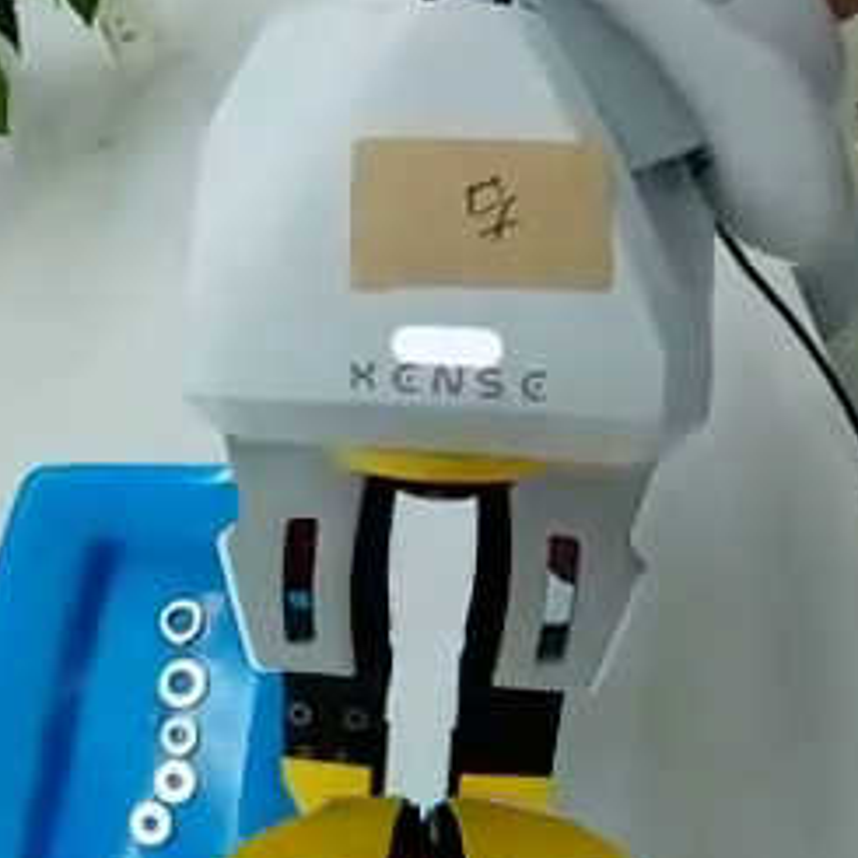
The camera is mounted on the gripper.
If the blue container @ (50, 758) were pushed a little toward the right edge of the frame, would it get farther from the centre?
no
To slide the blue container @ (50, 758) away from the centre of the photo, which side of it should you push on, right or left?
right
